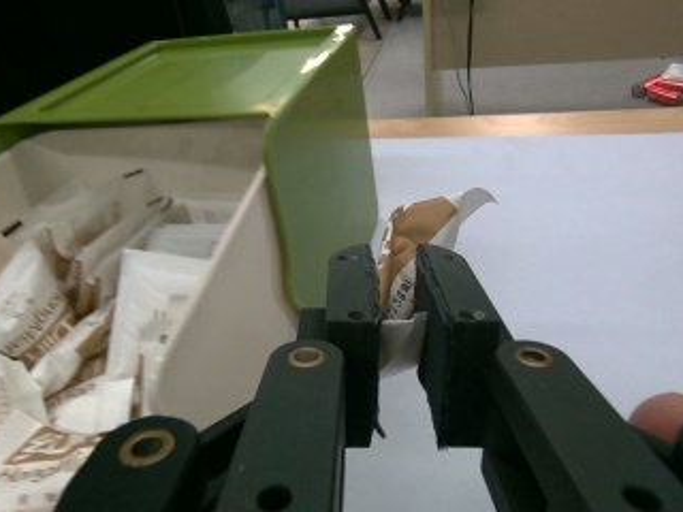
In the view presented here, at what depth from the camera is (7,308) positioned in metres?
0.19

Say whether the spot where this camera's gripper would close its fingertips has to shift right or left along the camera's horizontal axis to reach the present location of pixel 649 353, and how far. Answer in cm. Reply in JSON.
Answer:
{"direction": "right", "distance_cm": 13.2}

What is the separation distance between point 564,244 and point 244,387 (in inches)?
8.50

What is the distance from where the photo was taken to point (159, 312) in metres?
0.18

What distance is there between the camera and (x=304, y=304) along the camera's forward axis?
195 millimetres

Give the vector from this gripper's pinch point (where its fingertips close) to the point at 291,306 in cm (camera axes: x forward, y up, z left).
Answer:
(7.9, -1.4, 3.3)

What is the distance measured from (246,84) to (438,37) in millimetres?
1380

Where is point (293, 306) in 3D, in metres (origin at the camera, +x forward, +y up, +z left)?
(0.191, -0.021, 0.019)

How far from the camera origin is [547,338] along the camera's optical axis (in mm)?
227

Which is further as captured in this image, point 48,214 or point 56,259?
point 56,259

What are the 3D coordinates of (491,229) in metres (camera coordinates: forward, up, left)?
(0.300, 0.017, -0.099)

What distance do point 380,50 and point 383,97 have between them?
743 mm

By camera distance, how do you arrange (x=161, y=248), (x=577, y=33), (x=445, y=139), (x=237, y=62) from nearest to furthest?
(x=161, y=248) → (x=237, y=62) → (x=445, y=139) → (x=577, y=33)

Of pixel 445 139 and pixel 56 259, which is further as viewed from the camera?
pixel 445 139

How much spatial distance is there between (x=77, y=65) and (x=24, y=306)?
116.8 cm

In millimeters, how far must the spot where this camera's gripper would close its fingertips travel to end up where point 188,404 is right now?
59

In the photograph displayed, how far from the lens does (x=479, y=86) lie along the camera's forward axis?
2066 millimetres

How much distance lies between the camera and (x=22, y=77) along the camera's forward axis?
1.03 m

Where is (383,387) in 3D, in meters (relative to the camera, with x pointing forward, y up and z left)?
(0.220, -0.062, -0.020)

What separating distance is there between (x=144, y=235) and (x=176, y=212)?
2.2 centimetres

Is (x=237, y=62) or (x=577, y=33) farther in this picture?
(x=577, y=33)

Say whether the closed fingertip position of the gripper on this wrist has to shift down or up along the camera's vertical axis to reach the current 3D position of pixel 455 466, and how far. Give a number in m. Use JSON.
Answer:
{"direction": "down", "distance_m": 0.079}

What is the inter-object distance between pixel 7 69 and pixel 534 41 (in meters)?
1.34

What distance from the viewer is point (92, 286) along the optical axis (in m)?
0.21

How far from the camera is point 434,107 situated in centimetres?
161.1

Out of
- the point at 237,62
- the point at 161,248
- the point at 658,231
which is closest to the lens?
the point at 161,248

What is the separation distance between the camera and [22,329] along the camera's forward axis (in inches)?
7.62
